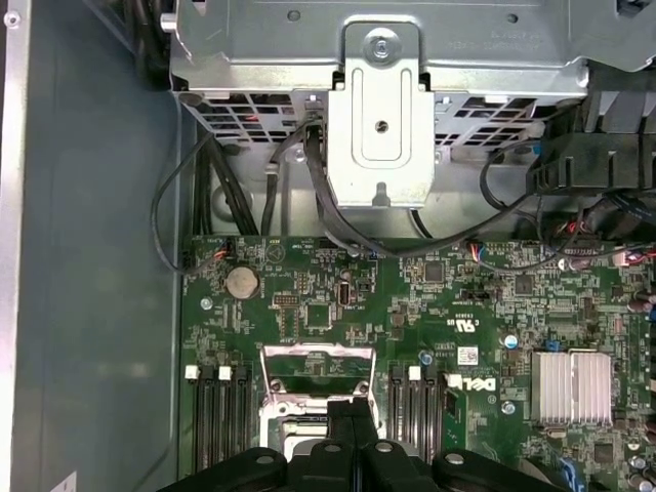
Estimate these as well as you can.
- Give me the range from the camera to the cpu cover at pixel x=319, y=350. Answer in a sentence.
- Looking through the camera, the cpu cover at pixel x=319, y=350 is about 261 millimeters away.
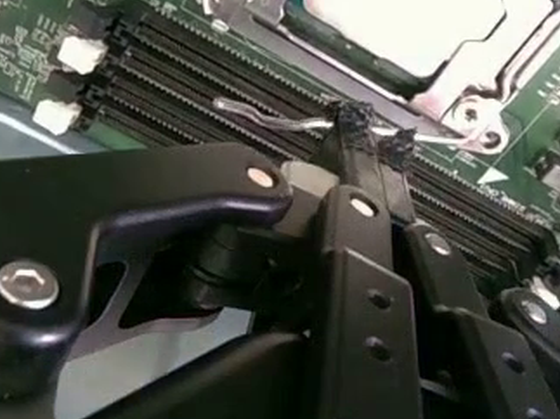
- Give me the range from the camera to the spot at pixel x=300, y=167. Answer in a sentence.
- Looking through the camera, the spot at pixel x=300, y=167 is about 134 millimeters away.
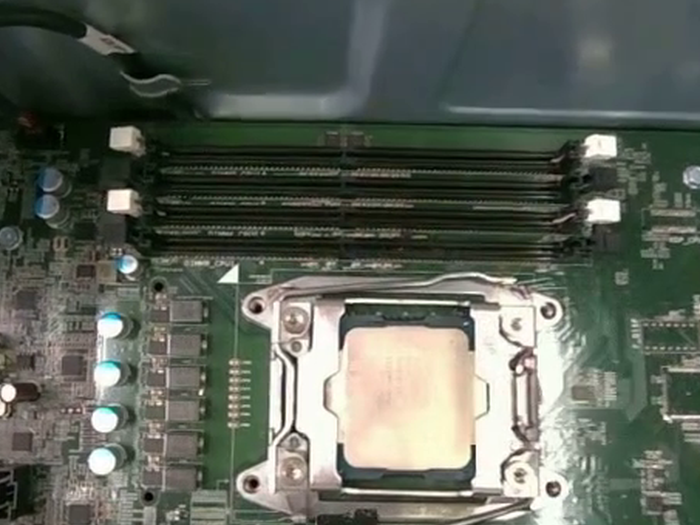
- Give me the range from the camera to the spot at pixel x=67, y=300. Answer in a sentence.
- Looking through the camera, the spot at pixel x=67, y=300 is about 193 millimeters away.
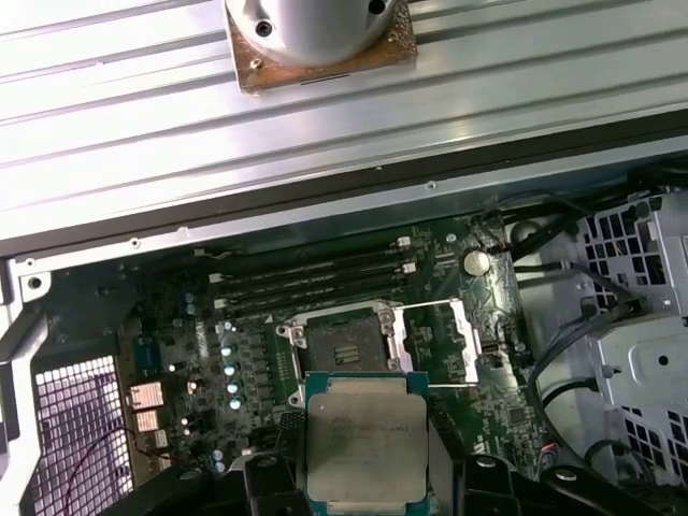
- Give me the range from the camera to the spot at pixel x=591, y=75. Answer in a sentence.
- Looking through the camera, the spot at pixel x=591, y=75 is about 366 millimeters away.
